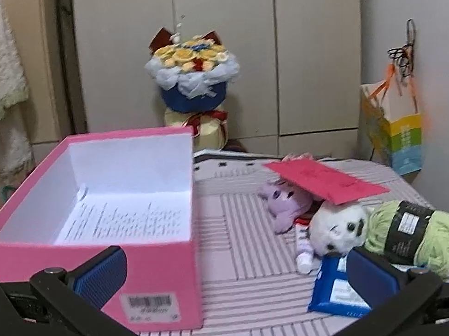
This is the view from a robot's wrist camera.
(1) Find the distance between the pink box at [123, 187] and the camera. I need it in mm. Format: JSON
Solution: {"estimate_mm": 525}
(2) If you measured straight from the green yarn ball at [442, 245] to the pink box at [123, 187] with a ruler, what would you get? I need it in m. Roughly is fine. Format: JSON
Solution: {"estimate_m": 0.46}
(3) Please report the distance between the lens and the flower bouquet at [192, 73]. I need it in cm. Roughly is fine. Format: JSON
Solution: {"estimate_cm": 89}
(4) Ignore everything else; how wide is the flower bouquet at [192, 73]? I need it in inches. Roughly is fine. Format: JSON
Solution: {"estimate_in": 10}
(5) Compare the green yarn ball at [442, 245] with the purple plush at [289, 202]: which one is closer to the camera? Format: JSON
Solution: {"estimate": "green yarn ball"}
